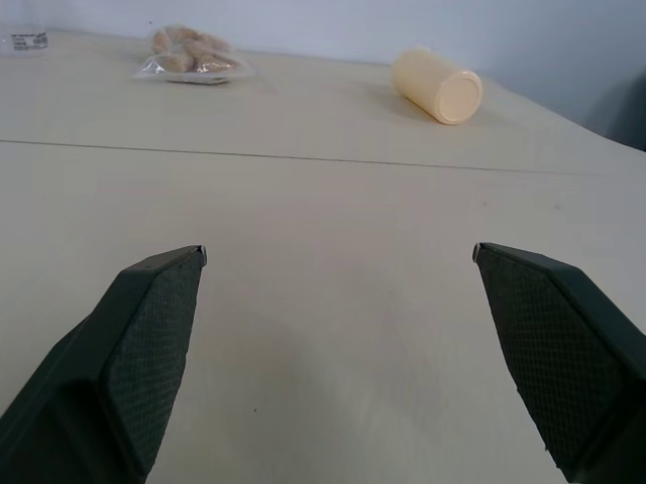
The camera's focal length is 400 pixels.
At what distance from the camera does the surface at (271,379) appear (cm)?
13.9

Using depth, how far is the surface at (632,348) from the surface at (271,402) (cm)?
10.4

3 cm — is the surface at (632,348) closer than that to the camera? Return a boolean.
false

Work out how far the surface at (414,126) is from the surface at (144,393). Measure in cm.
39.3

Tell me the distance from the viewpoint to the surface at (372,452). Measure in cm.
12.6

I want to know how far the surface at (271,402) is from the camera. Measure in cm.
13.2

Quick one: the surface at (144,393) nearer the lens than the surface at (414,126)? Return a boolean.
true

What's the as-the-crow-flies distance from the surface at (372,452) to the surface at (406,362) (cm)?
3.9

